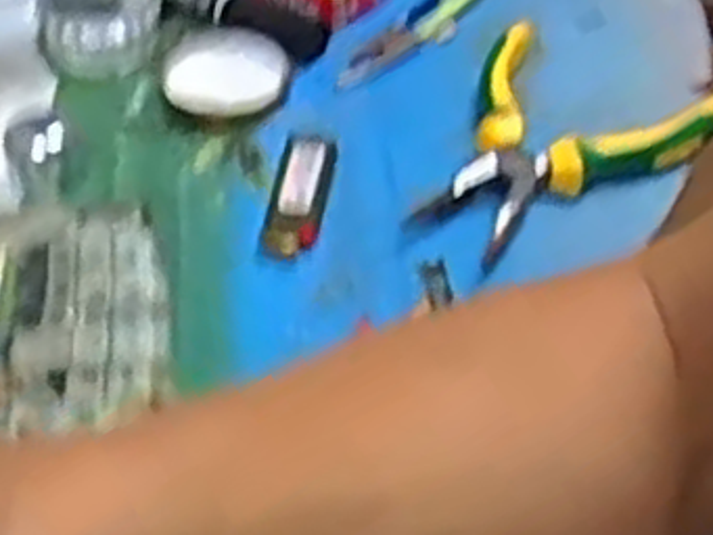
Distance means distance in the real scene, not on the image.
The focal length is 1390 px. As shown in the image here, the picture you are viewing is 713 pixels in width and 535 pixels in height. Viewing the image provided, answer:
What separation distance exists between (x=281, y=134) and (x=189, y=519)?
35.9 cm

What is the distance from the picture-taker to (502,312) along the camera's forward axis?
13.77 inches

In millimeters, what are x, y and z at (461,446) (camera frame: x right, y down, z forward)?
(22, 38, 298)

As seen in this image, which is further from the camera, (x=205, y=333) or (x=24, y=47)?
(x=24, y=47)

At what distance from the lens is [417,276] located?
0.523 meters

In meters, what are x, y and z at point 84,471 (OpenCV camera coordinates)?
(-0.044, 0.033, 0.227)

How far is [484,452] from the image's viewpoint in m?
0.300

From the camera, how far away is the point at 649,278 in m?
0.362

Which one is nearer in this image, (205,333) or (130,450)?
(130,450)

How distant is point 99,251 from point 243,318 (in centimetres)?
6.6

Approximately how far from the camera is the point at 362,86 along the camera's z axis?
0.610 metres

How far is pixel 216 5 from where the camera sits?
637 mm

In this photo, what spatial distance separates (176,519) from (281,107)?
1.248 ft

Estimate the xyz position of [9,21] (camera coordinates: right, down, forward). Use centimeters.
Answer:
(-15.8, -11.2, 64.6)

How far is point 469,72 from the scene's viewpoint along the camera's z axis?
2.089ft

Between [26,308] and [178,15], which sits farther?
[178,15]

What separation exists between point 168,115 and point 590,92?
0.611ft

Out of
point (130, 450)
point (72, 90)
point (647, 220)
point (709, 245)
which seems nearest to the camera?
point (130, 450)

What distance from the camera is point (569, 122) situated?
2.000ft

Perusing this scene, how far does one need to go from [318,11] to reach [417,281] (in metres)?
0.174

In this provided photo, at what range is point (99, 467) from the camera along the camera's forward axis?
0.230 m

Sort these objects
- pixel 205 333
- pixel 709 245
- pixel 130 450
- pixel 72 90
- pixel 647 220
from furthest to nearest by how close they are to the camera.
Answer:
pixel 72 90
pixel 647 220
pixel 205 333
pixel 709 245
pixel 130 450

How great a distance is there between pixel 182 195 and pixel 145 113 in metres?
0.051
